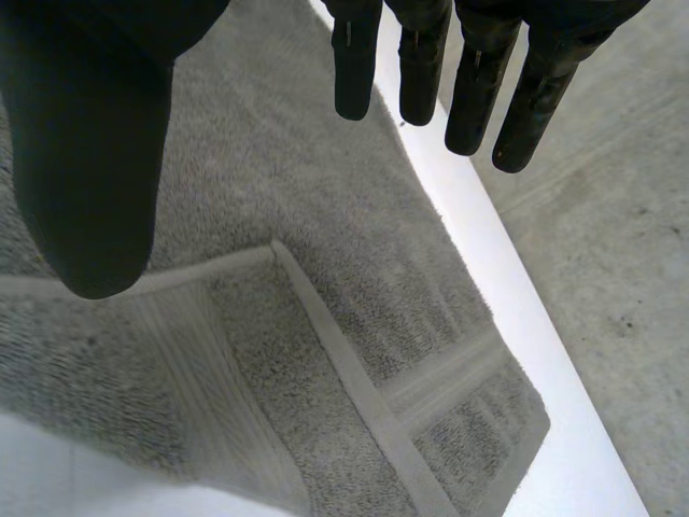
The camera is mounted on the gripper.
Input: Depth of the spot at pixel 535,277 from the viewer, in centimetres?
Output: about 57.6 cm
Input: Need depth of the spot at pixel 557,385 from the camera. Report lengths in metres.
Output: about 0.451 m
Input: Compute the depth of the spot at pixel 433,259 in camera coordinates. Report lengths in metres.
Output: about 0.389 m
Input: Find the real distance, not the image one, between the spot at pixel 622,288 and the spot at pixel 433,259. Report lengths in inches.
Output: about 11.0 in
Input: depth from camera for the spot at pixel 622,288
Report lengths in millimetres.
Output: about 503 mm
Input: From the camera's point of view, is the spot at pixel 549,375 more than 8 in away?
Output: yes
